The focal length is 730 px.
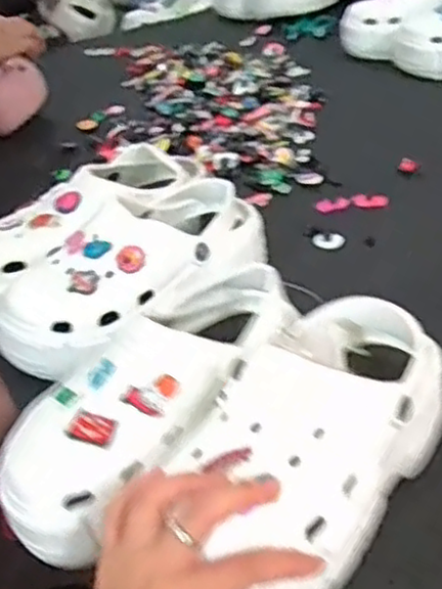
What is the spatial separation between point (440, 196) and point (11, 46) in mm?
598

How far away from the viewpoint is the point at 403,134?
93.7 cm

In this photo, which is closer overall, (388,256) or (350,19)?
(388,256)

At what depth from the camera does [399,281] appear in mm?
707

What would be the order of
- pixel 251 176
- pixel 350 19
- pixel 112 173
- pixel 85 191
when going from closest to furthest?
pixel 85 191 < pixel 112 173 < pixel 251 176 < pixel 350 19

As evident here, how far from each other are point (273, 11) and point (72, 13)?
44.1 cm

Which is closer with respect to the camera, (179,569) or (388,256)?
(179,569)

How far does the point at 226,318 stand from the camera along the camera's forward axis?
580mm

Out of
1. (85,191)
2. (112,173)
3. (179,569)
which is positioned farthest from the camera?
(112,173)

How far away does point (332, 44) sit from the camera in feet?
4.020

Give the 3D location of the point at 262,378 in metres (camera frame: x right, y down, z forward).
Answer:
(0.025, 0.052, 0.447)

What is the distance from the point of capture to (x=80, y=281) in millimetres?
587

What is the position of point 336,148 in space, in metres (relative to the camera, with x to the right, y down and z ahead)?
(0.141, -0.179, 0.923)

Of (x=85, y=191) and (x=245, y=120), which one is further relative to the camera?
(x=245, y=120)

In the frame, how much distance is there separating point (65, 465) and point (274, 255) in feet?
1.124

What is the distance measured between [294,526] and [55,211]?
0.394 meters

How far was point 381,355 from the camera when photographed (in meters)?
0.523

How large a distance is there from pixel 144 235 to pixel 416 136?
460 mm

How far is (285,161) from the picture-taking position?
2.982ft

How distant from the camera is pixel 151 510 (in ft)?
1.250

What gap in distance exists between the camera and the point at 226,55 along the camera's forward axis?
1.204m

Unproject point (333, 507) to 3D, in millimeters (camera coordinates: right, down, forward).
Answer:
(62, 119, 409)

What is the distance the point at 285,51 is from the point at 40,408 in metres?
0.924
